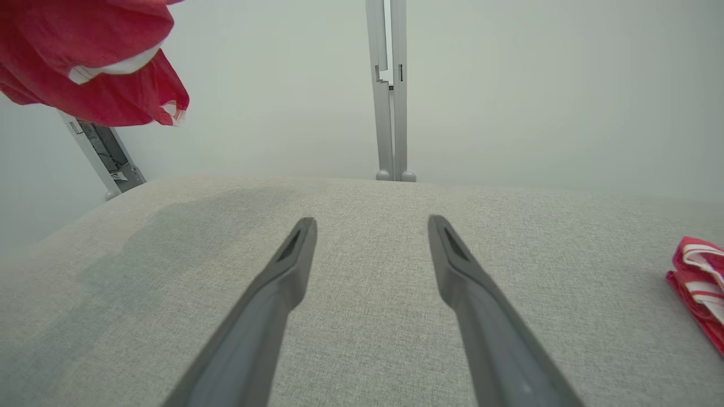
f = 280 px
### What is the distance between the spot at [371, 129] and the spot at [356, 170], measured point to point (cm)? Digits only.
13.5

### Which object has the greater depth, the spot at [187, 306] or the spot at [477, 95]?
spot at [477, 95]

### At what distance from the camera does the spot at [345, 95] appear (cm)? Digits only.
69.1

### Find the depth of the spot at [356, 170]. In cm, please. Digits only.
80.2

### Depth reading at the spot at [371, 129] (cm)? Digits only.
71.9

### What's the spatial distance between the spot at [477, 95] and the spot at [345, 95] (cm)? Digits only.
30.5

